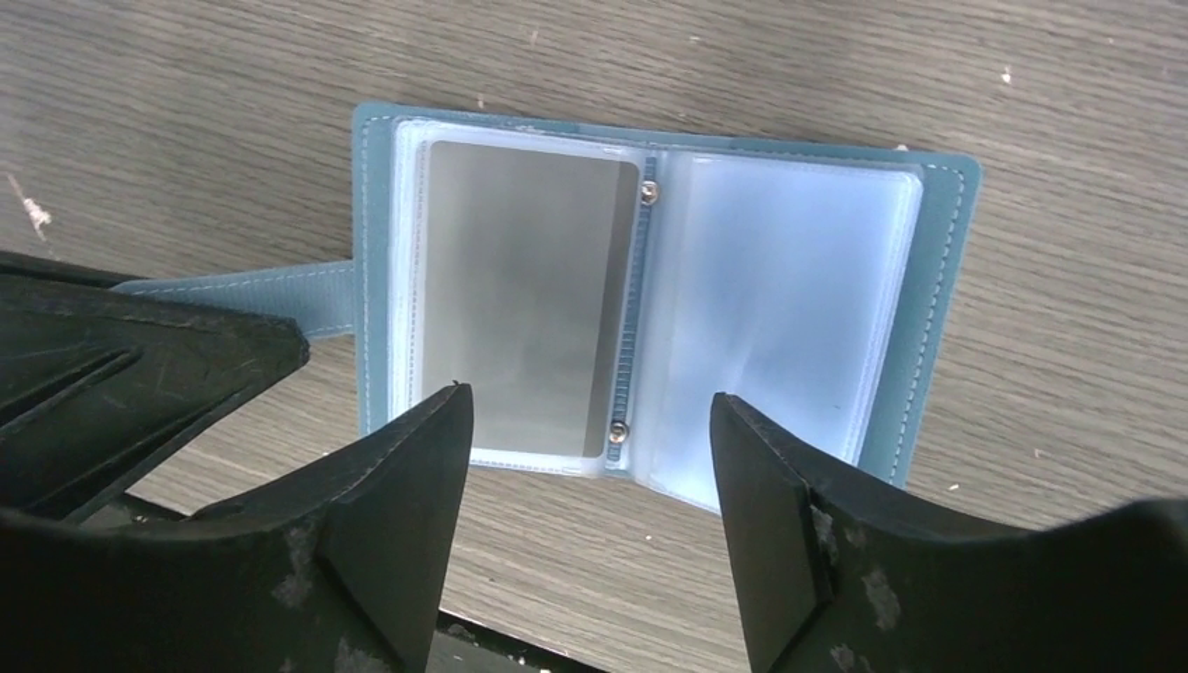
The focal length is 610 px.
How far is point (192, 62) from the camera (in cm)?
18.4
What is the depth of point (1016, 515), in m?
0.176
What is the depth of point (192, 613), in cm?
5.3
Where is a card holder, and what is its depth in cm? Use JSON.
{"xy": [612, 272], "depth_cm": 16.5}
